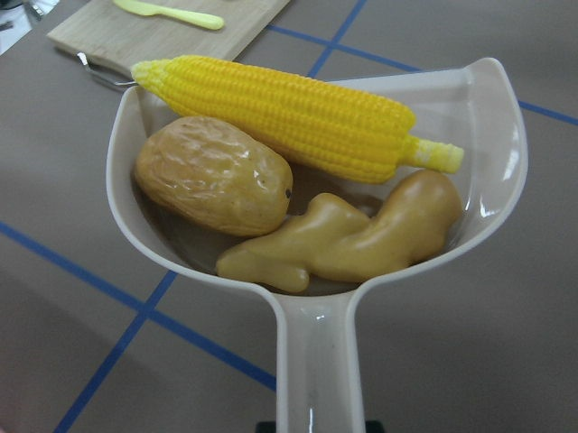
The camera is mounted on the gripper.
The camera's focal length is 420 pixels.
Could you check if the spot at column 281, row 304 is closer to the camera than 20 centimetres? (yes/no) Yes
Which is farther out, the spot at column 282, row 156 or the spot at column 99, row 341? The spot at column 99, row 341
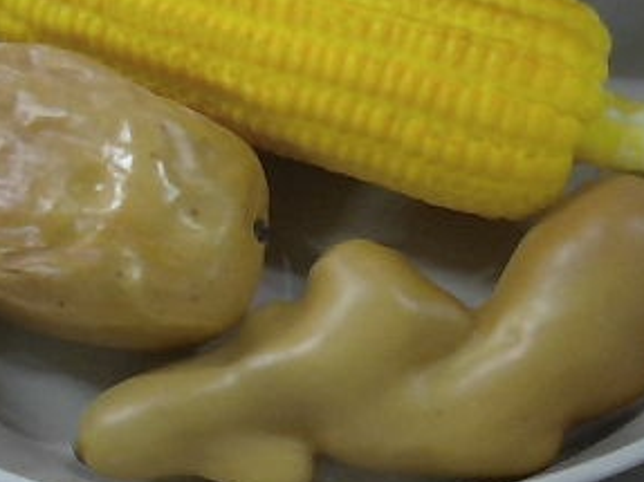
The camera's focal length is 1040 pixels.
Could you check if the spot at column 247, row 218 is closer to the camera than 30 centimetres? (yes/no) Yes
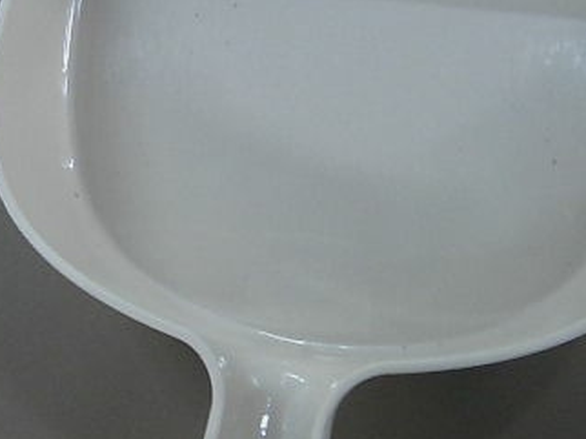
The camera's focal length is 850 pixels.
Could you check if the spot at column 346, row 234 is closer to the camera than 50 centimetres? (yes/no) Yes
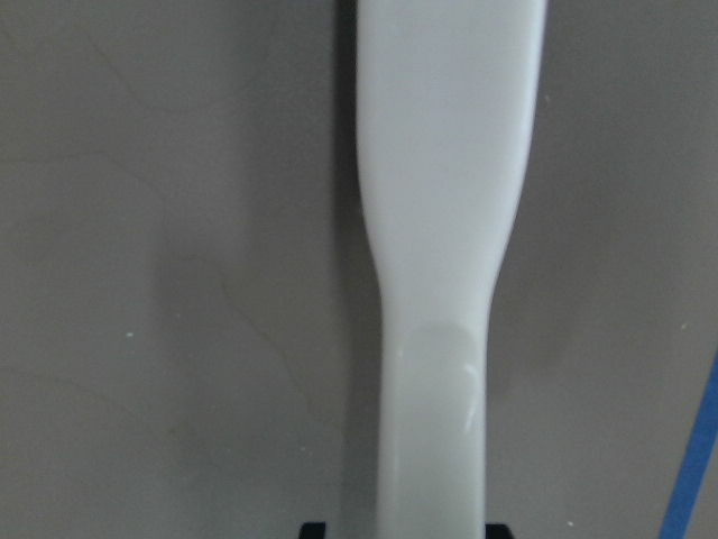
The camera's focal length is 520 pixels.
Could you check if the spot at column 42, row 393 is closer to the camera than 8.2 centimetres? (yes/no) No
